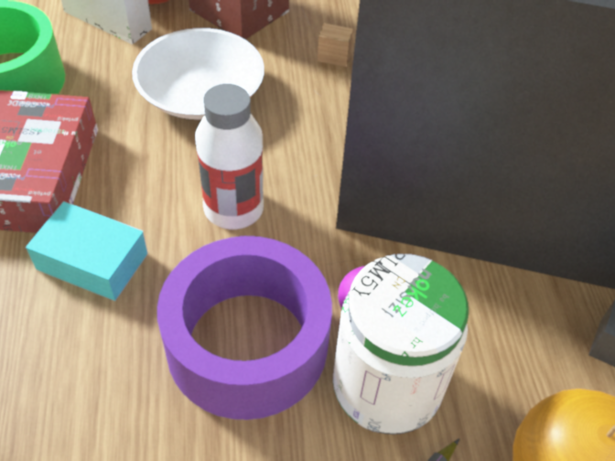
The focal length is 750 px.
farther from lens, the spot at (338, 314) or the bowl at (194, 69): the bowl at (194, 69)
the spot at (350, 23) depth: 0.71 m
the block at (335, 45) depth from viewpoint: 0.65 m
